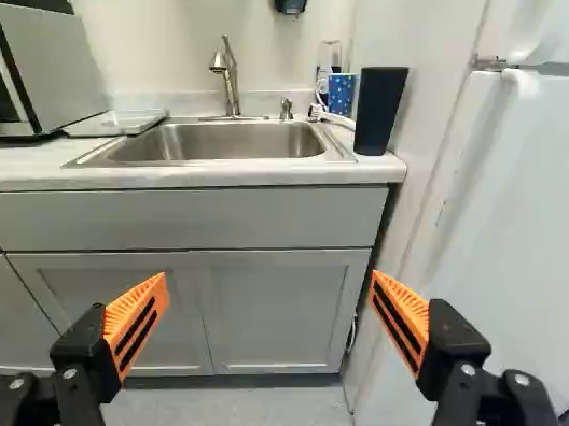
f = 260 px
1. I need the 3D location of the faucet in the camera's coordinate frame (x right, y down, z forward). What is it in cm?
(-11.4, -47.7, 83.8)
